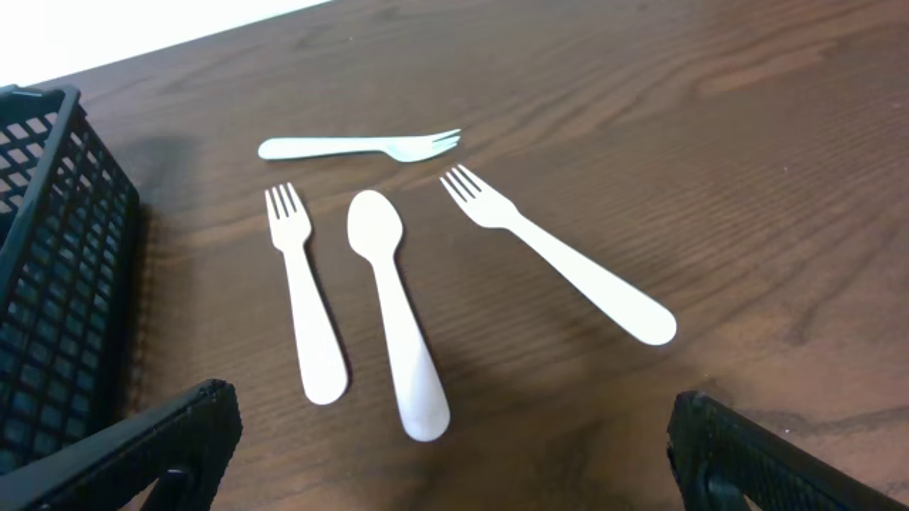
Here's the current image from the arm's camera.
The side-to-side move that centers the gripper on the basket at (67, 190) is 21.3 cm left.
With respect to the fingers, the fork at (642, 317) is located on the right.
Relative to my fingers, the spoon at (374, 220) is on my left.
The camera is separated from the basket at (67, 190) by 25.3 cm.
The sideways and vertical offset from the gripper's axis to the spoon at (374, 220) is 5.1 cm left and 3.4 cm down.
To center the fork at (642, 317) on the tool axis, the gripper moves 9.6 cm right and 5.4 cm down.
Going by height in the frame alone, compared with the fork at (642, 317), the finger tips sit lower.
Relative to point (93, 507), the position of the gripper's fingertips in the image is higher.
